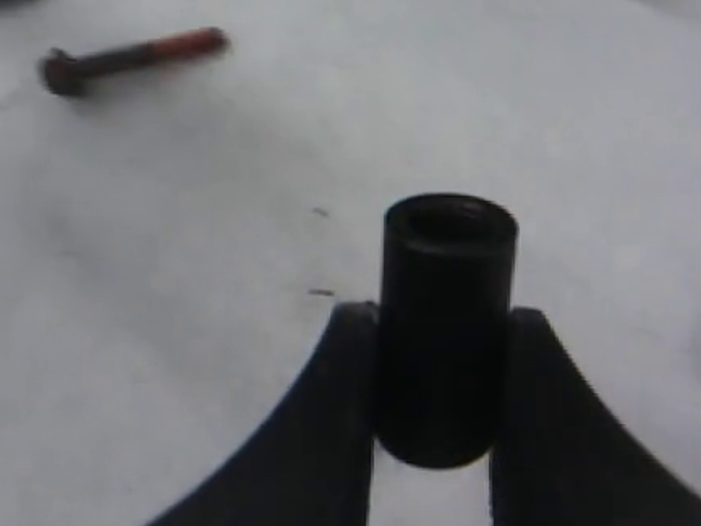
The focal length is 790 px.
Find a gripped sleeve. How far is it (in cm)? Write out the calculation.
Pixel: (447, 306)
Edges: (378, 326), (506, 335)
Span in the image = √((506 - 378)² + (335 - 326)²) = 128 px
Actual span ≈ 1.8 cm
Distance = focal length × actual span / span in the image = 790 × 1.8 / 128 = 11.1 cm
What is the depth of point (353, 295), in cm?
28.6
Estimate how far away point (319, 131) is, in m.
0.311
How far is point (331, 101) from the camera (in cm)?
31.5
